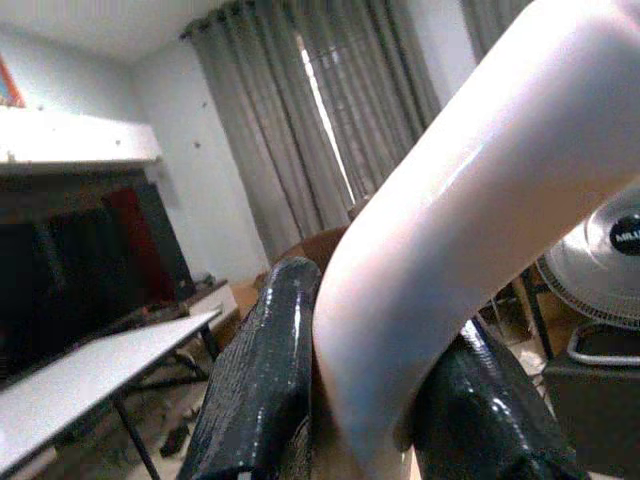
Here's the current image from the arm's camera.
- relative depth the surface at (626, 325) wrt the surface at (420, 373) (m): 0.82
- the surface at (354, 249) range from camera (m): 0.06
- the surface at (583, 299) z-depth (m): 0.93
